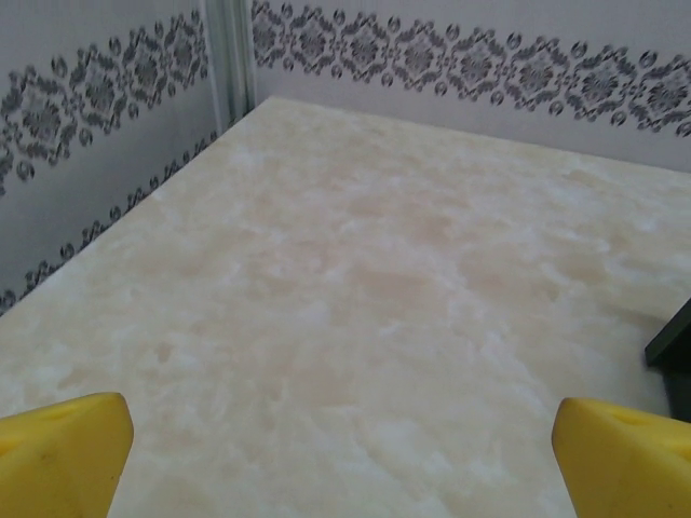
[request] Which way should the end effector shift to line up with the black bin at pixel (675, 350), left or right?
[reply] Hmm, right.
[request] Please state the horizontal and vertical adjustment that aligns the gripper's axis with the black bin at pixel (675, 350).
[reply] Move 18.5 cm to the right and 7.3 cm down.
